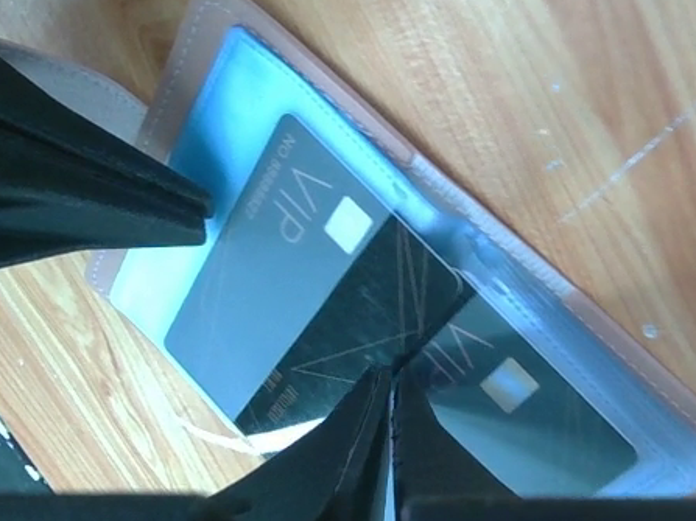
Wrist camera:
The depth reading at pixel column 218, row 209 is 0.169 metres.
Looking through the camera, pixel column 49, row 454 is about 0.271 metres away.
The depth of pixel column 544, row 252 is 0.136 metres.
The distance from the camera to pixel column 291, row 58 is 0.146 metres.
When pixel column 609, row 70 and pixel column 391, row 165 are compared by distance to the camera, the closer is pixel column 609, row 70.
